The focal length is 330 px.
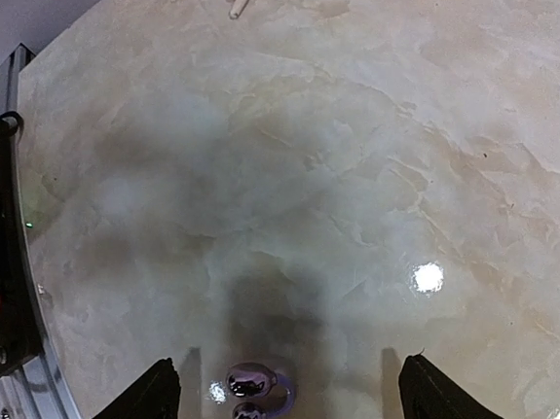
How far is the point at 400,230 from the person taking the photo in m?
0.13

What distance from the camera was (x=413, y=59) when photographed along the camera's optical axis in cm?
14.5

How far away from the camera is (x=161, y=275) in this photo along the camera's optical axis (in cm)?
14.4

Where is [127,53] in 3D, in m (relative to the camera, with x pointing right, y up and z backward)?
(-0.105, 0.106, -0.194)

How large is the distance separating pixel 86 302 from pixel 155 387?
9.8cm

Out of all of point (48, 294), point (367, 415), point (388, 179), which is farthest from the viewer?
point (48, 294)

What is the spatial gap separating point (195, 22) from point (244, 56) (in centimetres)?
5.4

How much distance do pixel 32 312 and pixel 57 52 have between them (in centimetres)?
21.4

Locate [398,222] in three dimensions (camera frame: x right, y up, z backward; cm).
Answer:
(4.7, -0.5, -12.7)

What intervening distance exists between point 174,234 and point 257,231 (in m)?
0.04

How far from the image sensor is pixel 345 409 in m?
0.11

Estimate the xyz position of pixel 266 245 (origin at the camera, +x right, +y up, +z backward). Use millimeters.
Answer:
(-6, -15, -137)

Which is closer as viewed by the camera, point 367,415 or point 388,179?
point 367,415

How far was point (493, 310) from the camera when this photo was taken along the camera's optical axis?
0.11m

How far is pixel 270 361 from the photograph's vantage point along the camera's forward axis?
0.405ft

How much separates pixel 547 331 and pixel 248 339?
0.13 metres

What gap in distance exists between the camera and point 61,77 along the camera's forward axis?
8.20 inches

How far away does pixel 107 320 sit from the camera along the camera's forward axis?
0.14m

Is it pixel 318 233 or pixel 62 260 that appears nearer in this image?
pixel 318 233

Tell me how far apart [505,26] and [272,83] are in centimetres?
14.0

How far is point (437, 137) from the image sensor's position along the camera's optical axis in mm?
132

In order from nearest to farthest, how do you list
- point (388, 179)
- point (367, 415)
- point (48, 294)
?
point (367, 415)
point (388, 179)
point (48, 294)

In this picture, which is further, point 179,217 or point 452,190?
point 179,217
